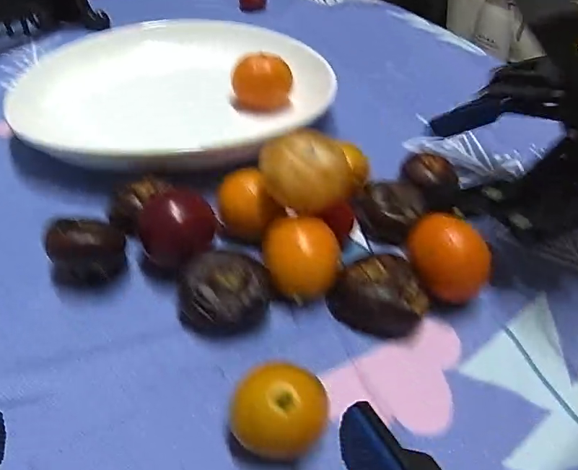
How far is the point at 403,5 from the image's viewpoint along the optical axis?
1.44 metres

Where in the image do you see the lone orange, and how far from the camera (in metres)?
(278, 410), 0.136 metres

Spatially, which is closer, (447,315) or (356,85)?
(447,315)

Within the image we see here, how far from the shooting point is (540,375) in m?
0.19

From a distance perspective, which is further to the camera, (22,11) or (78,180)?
(22,11)

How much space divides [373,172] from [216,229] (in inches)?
5.23

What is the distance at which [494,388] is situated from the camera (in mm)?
185

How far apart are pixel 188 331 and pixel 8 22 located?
51.0 cm

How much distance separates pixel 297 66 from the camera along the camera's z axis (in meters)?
0.37

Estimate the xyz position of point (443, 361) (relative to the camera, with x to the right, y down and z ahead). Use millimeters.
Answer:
(75, 55, 194)

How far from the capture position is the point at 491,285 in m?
0.23

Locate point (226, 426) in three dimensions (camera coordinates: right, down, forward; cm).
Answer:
(-2.2, 7.4, 16.1)

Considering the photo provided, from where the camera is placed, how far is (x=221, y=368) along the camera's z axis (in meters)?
0.18

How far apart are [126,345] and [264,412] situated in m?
0.08

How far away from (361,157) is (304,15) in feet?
1.22

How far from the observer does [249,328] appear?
0.648 feet

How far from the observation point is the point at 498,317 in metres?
0.22

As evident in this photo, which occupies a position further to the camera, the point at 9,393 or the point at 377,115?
the point at 377,115
